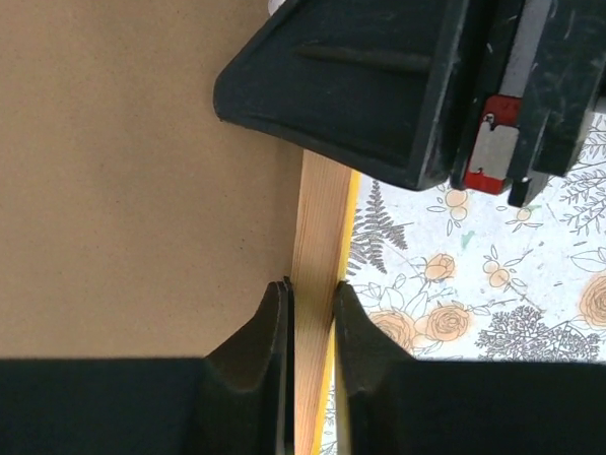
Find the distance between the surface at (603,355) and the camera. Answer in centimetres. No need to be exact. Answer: About 28 cm.
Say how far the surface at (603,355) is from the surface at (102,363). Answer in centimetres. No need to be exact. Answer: About 34 cm.
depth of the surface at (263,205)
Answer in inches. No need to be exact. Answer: About 7 in.
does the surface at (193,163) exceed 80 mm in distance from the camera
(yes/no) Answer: Yes.
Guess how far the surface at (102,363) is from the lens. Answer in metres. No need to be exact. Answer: About 0.03 m.
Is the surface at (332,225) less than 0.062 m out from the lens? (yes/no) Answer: No.
